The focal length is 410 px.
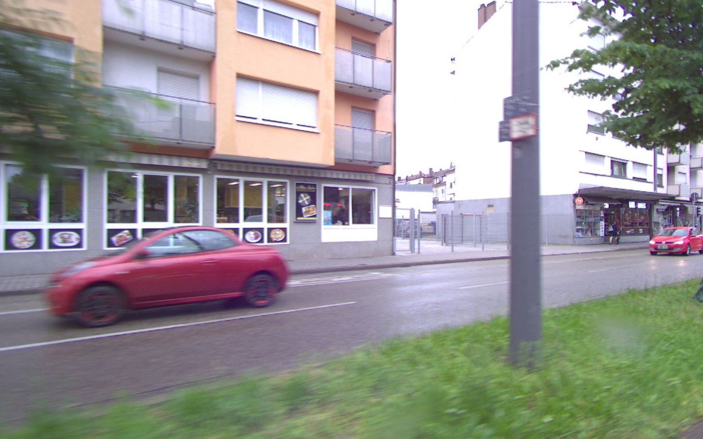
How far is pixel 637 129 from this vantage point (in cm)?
647

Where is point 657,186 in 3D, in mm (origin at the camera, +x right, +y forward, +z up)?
(27680, 36099, 2916)

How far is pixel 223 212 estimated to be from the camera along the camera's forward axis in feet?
68.6

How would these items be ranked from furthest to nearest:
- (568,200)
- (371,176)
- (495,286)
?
(568,200), (371,176), (495,286)

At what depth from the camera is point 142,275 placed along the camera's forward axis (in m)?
6.45

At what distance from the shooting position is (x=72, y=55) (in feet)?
7.12

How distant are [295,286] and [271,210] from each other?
515 inches

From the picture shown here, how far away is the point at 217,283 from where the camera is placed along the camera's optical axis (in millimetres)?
7030

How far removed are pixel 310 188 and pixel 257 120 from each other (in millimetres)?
3384

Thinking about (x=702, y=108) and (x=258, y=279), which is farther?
(x=258, y=279)

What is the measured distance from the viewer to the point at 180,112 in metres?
13.3

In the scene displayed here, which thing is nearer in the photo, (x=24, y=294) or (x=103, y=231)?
(x=24, y=294)

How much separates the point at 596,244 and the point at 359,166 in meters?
19.0

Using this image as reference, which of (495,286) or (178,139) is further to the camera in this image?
(178,139)

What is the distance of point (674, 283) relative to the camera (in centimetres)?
775

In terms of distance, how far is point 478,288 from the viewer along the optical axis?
29.5 ft

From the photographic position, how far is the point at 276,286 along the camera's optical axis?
769cm

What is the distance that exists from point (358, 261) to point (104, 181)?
13.3m

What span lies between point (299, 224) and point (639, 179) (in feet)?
105

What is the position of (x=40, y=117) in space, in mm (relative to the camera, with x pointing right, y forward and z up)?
(-1554, 2134, 493)

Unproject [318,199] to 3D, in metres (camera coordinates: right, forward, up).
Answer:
(-1.35, 17.05, 0.80)

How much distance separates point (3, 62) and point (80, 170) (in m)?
0.67

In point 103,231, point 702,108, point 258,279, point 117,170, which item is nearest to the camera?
point 117,170
